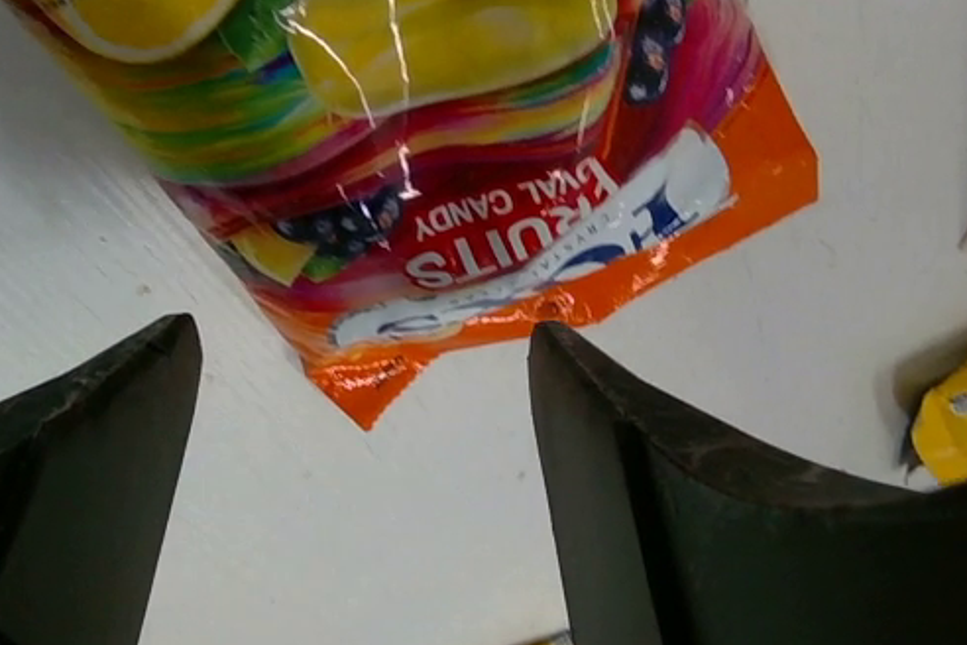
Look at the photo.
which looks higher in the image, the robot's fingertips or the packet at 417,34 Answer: The packet at 417,34
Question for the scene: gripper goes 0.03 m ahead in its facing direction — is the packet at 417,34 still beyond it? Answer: No
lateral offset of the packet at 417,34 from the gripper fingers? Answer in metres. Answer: Right by 0.01 m
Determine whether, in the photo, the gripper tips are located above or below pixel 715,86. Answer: Below
